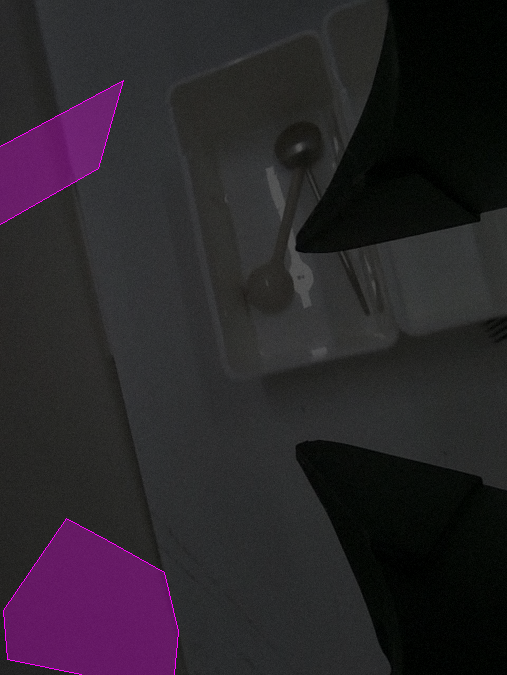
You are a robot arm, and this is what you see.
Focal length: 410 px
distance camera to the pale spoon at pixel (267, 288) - 400 mm
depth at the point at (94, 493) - 384 mm
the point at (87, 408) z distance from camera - 410 mm
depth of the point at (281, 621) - 414 mm
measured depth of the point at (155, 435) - 452 mm
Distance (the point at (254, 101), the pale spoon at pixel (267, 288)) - 183 mm
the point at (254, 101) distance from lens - 399 mm
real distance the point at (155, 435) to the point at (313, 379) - 184 mm
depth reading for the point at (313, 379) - 414 mm
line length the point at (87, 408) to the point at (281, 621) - 291 mm
